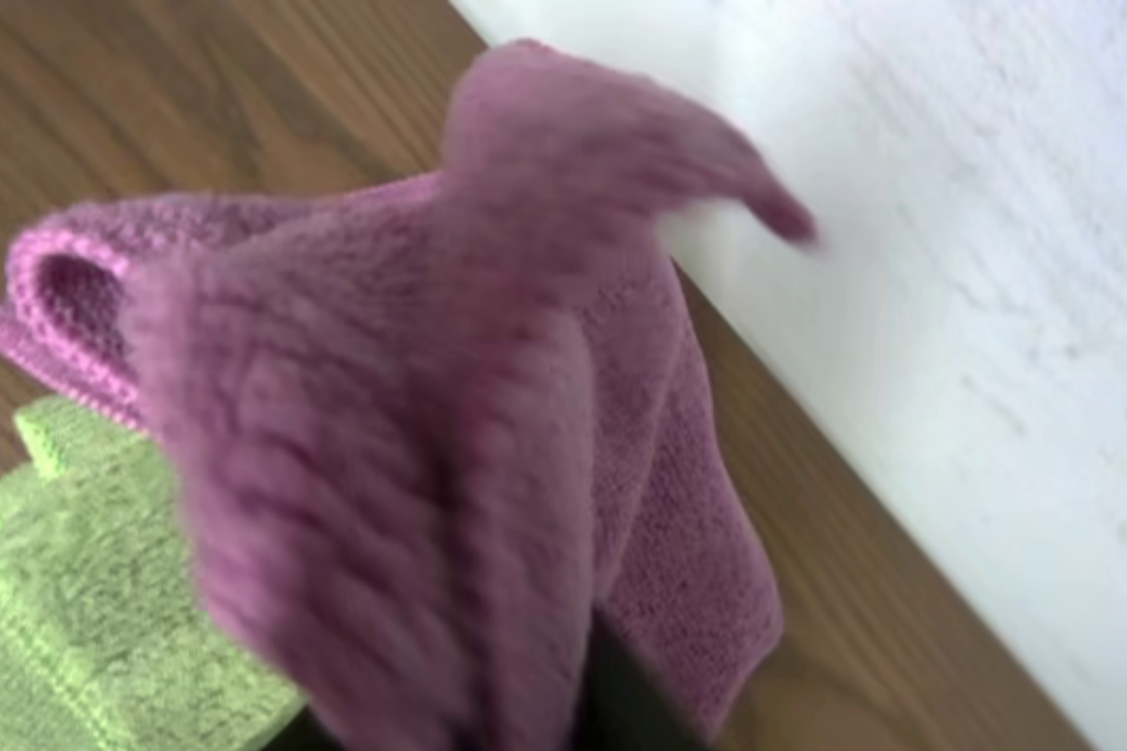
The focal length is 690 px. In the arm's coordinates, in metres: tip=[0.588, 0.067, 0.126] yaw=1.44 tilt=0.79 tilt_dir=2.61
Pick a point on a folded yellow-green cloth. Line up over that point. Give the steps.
Folded yellow-green cloth: pixel (54, 616)
Where the gripper would land: (326, 591)
Error right in the image ≈ -0.062 m
Error up in the image ≈ -0.002 m
Image right, in the arm's axes = (cos(yaw), sin(yaw)) = (cos(1.44), sin(1.44)) = (0.130, 0.991)
Image up, in the arm's axes = (-sin(yaw), cos(yaw)) = (-0.991, 0.130)
Move = error right × image right + error up × image up = -0.062 × (0.130, 0.991) + (-0.002) × (-0.991, 0.130) = (-0.006, -0.062) m
Target = tip + move = (0.588, 0.067) + (-0.006, -0.062) = (0.582, 0.005) m
Length of the move = √((-0.006)² + (-0.062)²) = 0.062 m
Lined up before the move (within 0.02 m)? 0.062 ≥ 0.02, so no
